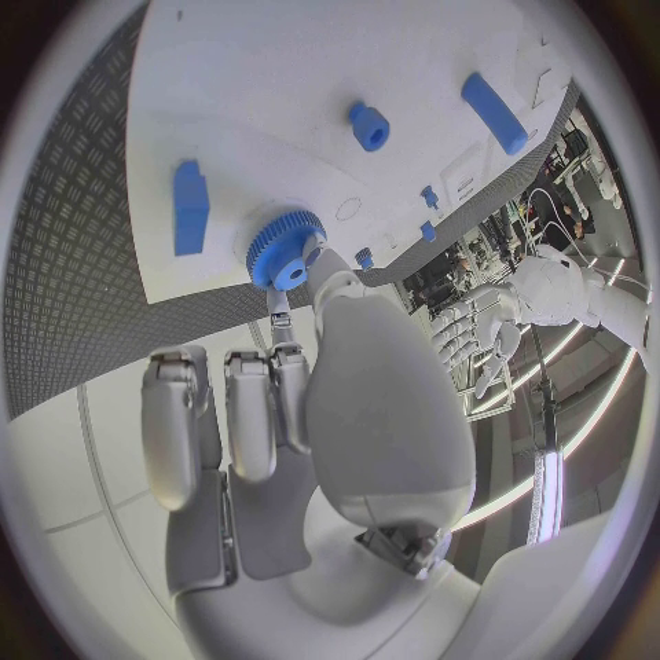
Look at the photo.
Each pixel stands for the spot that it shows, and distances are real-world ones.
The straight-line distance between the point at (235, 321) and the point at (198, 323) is 0.055 meters.
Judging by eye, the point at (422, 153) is 0.106 meters from the camera.
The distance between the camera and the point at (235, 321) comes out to 0.229 meters.
